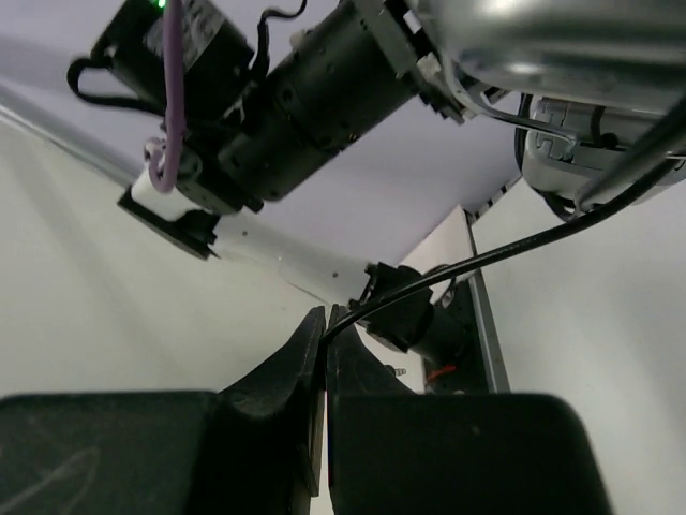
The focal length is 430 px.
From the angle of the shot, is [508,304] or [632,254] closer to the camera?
[632,254]

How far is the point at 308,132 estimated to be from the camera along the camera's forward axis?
0.215 meters

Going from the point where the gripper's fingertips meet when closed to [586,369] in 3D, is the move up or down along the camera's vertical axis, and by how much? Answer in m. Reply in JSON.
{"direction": "down", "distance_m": 0.071}

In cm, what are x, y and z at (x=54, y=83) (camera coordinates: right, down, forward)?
(-43.6, -26.6, 62.7)

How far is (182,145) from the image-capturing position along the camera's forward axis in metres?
0.227

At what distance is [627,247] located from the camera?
0.377 m

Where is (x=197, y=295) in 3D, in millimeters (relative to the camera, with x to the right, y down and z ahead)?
(-295, 70, 848)

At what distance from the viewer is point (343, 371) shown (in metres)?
0.087

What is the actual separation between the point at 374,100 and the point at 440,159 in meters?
0.517

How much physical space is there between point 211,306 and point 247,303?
7.1cm

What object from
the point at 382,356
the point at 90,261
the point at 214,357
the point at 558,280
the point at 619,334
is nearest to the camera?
the point at 619,334

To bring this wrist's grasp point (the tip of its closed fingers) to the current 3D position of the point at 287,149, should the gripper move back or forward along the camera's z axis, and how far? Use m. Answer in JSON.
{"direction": "forward", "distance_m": 0.075}

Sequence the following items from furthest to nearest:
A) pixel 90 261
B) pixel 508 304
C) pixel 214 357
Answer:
pixel 214 357
pixel 90 261
pixel 508 304

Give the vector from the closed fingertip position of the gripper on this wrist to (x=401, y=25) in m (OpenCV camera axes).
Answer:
(0.030, -0.123, 0.036)

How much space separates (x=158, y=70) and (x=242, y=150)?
0.056 metres

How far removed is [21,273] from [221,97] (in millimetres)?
772

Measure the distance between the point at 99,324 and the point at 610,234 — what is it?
0.870 m

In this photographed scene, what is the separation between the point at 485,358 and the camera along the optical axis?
0.461 metres

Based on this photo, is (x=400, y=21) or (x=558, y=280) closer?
(x=400, y=21)

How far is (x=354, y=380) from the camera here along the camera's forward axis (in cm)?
8.3

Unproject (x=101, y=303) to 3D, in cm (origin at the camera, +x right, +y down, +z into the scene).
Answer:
(-47.3, 8.2, 81.5)

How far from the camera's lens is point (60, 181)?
71.2 centimetres

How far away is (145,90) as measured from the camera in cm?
19.9

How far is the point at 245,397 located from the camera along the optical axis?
7.1 centimetres

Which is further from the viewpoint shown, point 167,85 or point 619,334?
point 619,334

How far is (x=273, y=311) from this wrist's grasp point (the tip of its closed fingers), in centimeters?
76.5

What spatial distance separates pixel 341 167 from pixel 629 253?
0.468 meters
